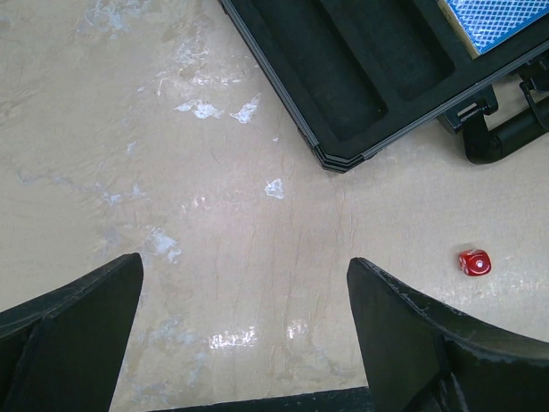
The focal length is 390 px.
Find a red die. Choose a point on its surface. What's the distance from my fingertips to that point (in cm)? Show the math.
Where the fingertips would meet: at (244, 263), depth ~ 14.8 cm
Red die: at (474, 258), depth ~ 29.8 cm
Ahead = object depth - fingertip depth = 29.8 - 14.8 = 15.0 cm
Right of the fingertips ~ 17.2 cm
Down from the fingertips ~ 2.1 cm
Straight-line distance = sqrt(ahead**2 + right**2 + down**2) = sqrt(15.0**2 + 17.2**2 + 2.1**2) = 22.9 cm
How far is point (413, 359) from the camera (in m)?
0.084
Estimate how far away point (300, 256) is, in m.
0.329
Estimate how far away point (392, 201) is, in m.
0.319
